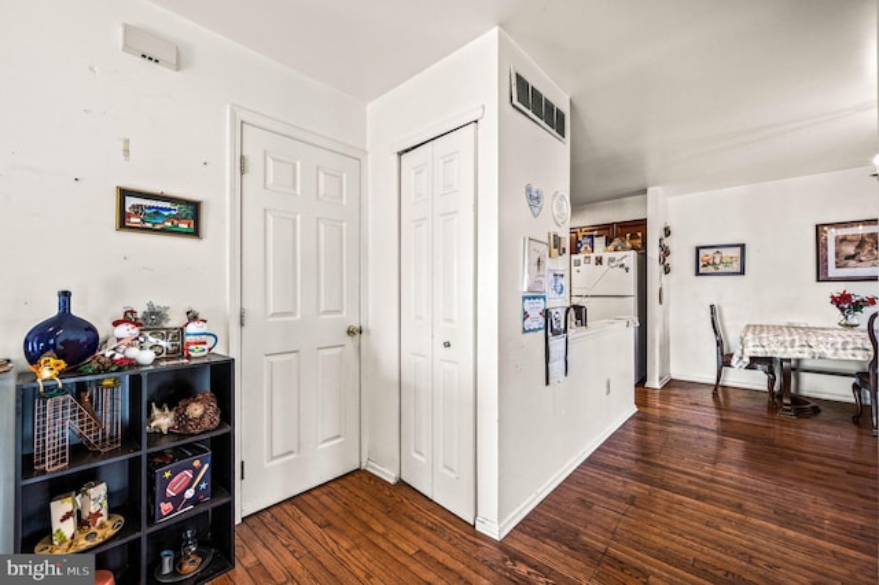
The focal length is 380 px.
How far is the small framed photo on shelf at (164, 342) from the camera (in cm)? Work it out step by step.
Endpoints: (141, 342), (183, 342)
True span ≈ 18.1 cm
Span in the image = 183 - 141 = 42 px
Depth = focal length * true span / span in the image = 380 * 18.1 / 42 = 163.8 cm
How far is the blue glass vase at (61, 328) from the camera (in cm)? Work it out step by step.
Endpoints: (23, 339), (100, 339)
True span ≈ 26.2 cm
Span in the image = 100 - 23 = 77 px
Depth = focal length * true span / span in the image = 380 * 26.2 / 77 = 129.3 cm
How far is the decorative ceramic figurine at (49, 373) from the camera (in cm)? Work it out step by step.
Endpoints: (43, 354), (43, 392)
True span ≈ 11.8 cm
Span in the image = 392 - 354 = 38 px
Depth = focal length * true span / span in the image = 380 * 11.8 / 38 = 118.0 cm
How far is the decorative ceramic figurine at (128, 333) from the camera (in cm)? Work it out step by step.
Endpoints: (128, 309), (128, 363)
True span ≈ 20.8 cm
Span in the image = 363 - 309 = 54 px
Depth = focal length * true span / span in the image = 380 * 20.8 / 54 = 146.4 cm
